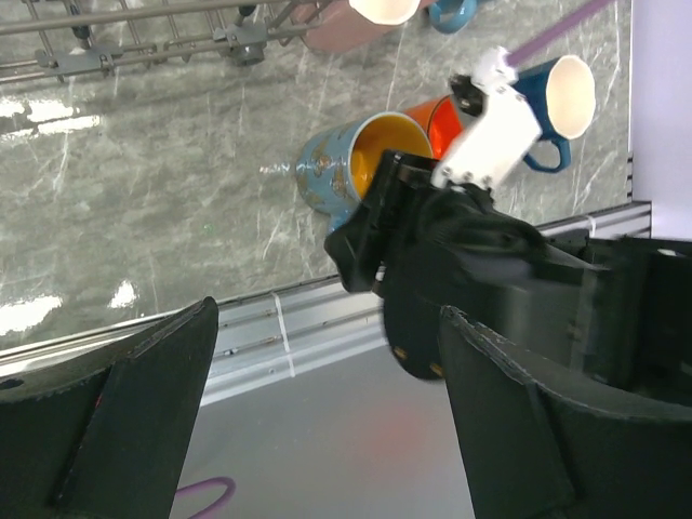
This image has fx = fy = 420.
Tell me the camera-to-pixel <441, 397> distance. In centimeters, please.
I'd estimate 55.7 cm.
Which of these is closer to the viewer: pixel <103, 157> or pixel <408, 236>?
pixel <408, 236>
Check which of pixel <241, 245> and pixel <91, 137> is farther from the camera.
Pixel <241, 245>, by depth.
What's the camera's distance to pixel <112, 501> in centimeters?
About 8.6 cm from the camera.
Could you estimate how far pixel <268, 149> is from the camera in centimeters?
I'd estimate 40.8 cm.
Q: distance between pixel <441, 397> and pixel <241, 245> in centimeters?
It's about 33.3 cm.
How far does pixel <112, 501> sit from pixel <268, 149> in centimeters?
About 36.0 cm.
